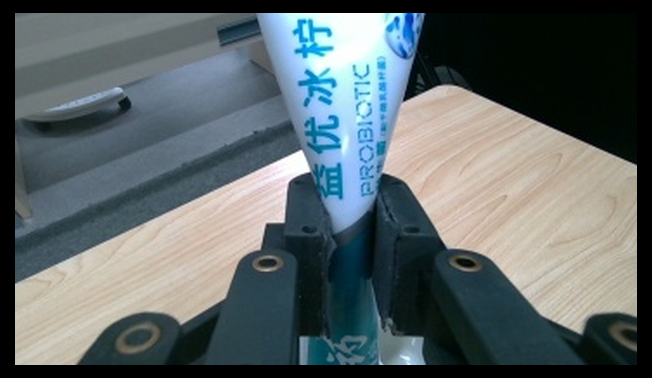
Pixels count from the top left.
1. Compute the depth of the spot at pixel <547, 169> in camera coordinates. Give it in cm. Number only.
38.6
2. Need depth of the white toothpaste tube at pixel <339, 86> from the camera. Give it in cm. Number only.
7.8
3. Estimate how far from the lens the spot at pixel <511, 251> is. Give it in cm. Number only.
31.4
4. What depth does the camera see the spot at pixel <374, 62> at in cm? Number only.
7.7
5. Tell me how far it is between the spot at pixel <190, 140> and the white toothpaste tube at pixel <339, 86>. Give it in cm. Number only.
149.4
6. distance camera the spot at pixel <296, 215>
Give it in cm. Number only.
8.4
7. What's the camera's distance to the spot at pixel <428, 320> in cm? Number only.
7.9
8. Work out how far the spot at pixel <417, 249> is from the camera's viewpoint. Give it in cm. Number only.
7.9
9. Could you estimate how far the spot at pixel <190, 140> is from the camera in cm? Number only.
146.1
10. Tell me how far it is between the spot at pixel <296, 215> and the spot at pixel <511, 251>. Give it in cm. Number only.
28.2
